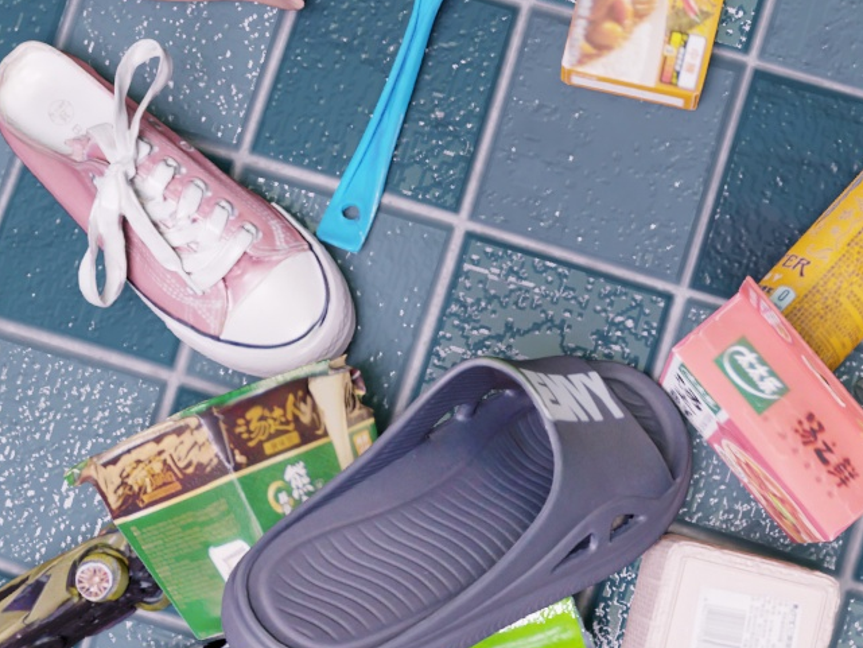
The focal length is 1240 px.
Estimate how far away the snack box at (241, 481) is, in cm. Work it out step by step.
Endpoints: (135, 555), (357, 370)
True span ≈ 14.0 cm
Span in the image = √((357 - 135)² + (555 - 370)²) = 289 px
Depth = focal length · true span / span in the image = 1240 · 14.0 / 289 = 60.1 cm
